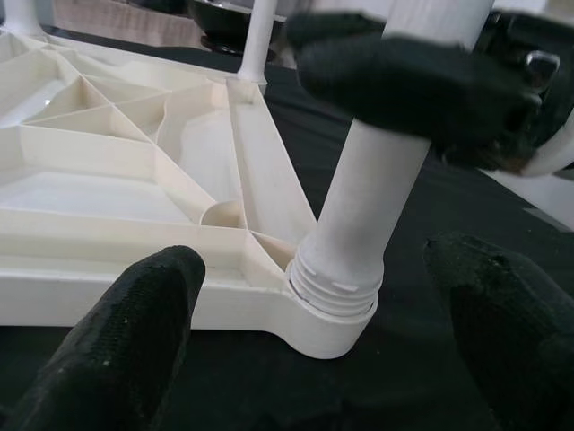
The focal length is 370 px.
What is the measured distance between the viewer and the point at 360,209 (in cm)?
17.5

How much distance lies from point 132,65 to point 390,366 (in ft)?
1.625

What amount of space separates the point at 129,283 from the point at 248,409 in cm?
14.5

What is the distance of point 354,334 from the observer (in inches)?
8.50

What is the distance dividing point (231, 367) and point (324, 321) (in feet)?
0.187

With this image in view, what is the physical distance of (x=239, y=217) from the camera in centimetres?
26.0

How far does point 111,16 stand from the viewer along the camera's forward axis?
1232 mm

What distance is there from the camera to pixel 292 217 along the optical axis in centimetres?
27.7

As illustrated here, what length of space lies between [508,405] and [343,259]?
12.1cm

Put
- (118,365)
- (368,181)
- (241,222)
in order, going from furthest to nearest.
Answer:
(241,222) > (368,181) > (118,365)

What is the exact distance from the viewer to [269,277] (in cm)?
22.4

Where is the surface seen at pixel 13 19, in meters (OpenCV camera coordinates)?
(-0.371, -0.261, 0.496)

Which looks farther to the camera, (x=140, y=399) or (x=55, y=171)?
(x=55, y=171)

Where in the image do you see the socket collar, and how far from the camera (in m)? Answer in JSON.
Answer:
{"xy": [332, 323], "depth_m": 0.204}

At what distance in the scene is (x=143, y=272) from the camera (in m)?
0.078

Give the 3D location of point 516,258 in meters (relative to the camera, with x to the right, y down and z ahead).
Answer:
(0.046, 0.009, 0.076)

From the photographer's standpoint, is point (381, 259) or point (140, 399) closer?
point (140, 399)

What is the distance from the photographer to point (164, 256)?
89 mm
